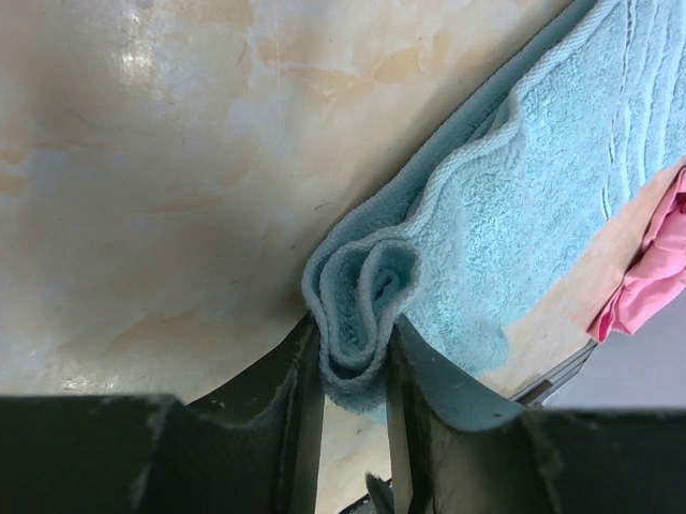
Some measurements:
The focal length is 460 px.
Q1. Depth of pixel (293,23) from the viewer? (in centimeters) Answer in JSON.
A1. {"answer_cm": 9.1}

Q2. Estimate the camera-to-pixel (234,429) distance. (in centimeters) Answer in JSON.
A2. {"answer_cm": 4.3}

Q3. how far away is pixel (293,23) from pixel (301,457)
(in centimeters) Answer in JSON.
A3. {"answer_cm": 8.8}

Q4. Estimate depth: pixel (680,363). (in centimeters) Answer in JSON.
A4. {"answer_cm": 64.2}

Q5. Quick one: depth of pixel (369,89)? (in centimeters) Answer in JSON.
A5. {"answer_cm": 11.3}

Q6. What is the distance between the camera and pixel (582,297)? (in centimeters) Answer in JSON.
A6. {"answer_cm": 45.4}

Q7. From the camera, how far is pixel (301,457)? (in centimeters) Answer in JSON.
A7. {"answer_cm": 9.5}

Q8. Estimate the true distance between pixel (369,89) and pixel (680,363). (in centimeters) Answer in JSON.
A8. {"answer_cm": 73.5}

